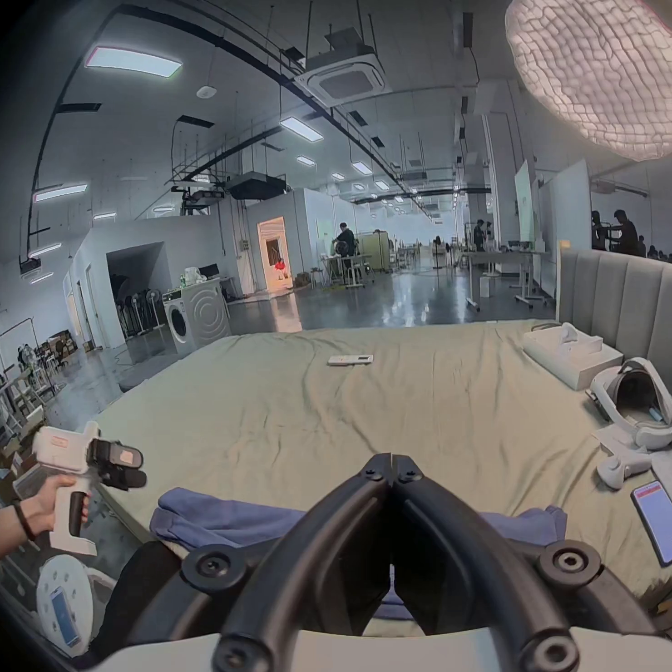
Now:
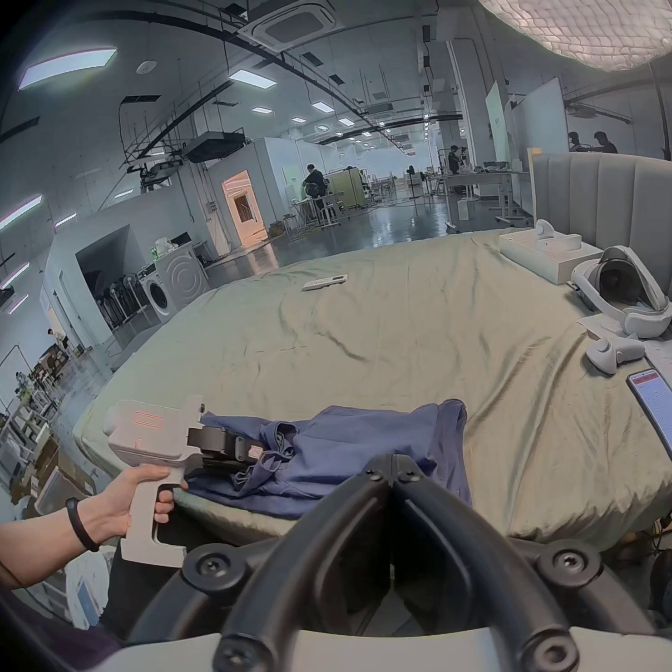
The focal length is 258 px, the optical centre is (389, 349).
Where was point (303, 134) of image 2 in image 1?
[339, 190]
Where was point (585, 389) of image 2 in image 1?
[592, 505]
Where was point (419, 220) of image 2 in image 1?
[440, 292]
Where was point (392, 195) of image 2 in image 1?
[416, 262]
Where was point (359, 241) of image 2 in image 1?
[381, 307]
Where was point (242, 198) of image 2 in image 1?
[274, 241]
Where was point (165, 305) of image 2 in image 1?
[183, 333]
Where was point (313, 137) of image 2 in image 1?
[349, 195]
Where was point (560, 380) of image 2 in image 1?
[570, 496]
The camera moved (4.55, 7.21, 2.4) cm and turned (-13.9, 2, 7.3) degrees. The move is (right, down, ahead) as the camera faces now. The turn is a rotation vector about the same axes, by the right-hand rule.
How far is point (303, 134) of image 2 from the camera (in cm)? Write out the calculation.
In image 1: (339, 190)
Lens distortion: too large to triangulate
Estimated depth ~ 530.7 cm
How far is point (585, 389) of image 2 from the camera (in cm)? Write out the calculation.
In image 1: (592, 505)
Lens distortion: too large to triangulate
Estimated depth ~ 31.2 cm
